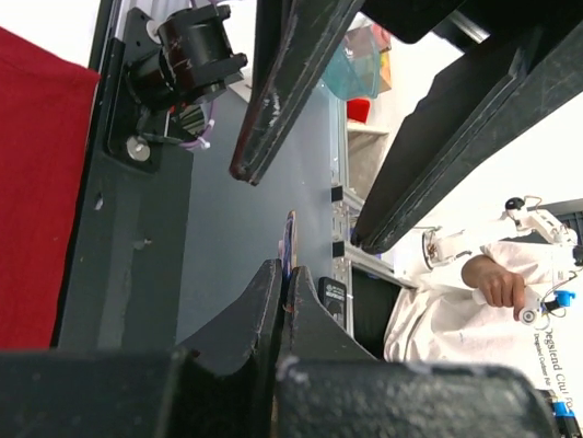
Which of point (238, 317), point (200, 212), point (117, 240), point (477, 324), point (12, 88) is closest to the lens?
point (238, 317)

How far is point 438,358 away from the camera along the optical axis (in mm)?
993

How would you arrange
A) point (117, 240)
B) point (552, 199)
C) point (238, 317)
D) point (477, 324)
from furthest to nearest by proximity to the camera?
point (552, 199) > point (477, 324) > point (117, 240) > point (238, 317)

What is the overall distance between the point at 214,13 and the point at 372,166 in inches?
37.33

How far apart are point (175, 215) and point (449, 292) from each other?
829mm

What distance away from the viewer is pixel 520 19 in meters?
0.110

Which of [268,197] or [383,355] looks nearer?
[268,197]

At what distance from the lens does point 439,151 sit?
0.378ft

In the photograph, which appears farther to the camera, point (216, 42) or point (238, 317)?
point (216, 42)

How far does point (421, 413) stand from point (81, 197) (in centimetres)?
45.6

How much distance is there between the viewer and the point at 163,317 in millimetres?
481

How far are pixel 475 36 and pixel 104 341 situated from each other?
1.348 ft

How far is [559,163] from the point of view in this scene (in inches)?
79.22

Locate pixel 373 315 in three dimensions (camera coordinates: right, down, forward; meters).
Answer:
(0.192, 0.226, 0.999)

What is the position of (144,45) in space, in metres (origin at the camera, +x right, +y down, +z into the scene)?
(-0.177, -0.209, 0.522)

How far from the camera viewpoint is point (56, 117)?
419mm

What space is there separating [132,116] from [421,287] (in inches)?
34.51

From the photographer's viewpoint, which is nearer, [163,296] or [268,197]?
[163,296]

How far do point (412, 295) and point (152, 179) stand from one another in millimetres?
818

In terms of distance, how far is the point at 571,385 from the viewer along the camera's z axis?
88.8 cm

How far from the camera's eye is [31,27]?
41.6 cm

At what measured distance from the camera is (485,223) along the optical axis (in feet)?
3.228

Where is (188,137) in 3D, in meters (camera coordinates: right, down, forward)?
(-0.133, -0.105, 0.560)
